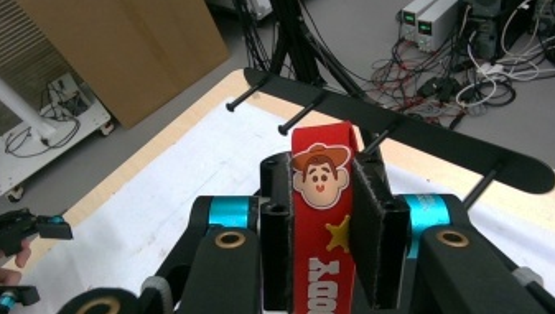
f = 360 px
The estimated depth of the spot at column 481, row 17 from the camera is 50.8 inches.
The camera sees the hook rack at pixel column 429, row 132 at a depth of 8.2 inches.
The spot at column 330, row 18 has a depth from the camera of 79.6 inches.
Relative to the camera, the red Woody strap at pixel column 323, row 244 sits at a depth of 3.9 inches.
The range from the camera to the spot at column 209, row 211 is 3.3 inches.
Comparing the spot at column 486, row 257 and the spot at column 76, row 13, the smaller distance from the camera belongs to the spot at column 486, row 257.
